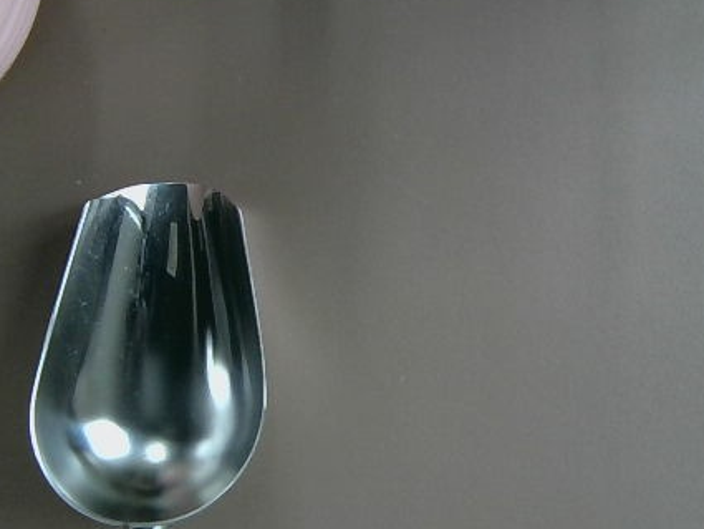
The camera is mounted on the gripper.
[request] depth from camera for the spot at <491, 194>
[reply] Roughly 362 mm.
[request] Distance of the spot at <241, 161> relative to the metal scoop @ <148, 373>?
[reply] Roughly 105 mm.
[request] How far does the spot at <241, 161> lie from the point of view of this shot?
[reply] Roughly 363 mm.
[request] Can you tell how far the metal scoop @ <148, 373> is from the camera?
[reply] Roughly 340 mm.
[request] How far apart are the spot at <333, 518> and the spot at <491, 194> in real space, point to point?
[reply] Roughly 170 mm.
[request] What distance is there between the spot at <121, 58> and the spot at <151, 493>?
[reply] Roughly 198 mm.
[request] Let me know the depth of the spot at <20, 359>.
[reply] Roughly 367 mm.
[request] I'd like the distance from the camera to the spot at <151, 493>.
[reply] Roughly 333 mm.
